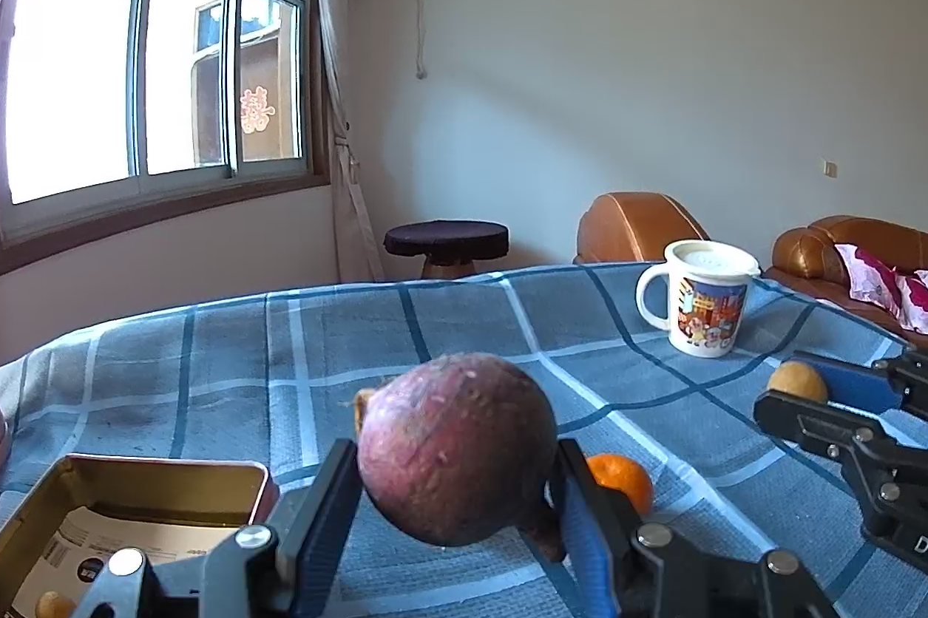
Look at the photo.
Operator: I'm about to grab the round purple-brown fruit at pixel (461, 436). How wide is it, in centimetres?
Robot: 4.4
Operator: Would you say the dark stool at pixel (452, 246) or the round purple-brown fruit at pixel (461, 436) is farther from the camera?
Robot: dark stool
